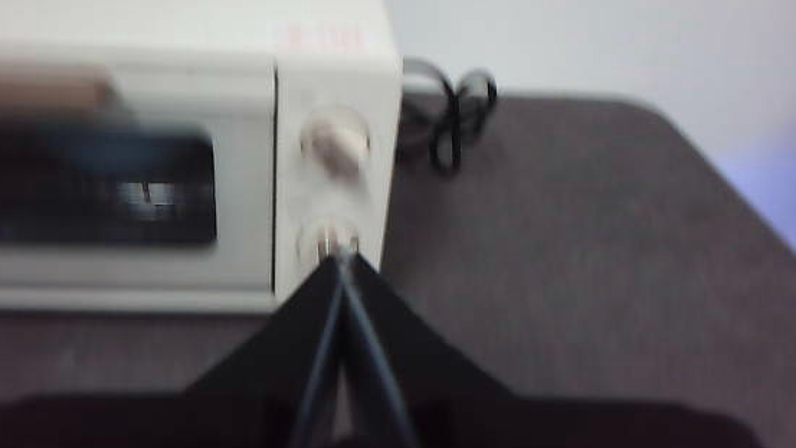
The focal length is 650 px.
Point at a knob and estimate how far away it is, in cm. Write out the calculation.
Location: (337, 140)
Edges: (312, 117), (364, 163)
Span in pixels = √((364 − 312)² + (163 − 117)²) = 69 px
True span ≈ 3.8 cm
Depth = focal length × true span ÷ span in pixels = 650 × 3.8 ÷ 69 = 35.8 cm
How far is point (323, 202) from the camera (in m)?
0.361
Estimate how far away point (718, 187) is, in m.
0.660
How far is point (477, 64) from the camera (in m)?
0.764
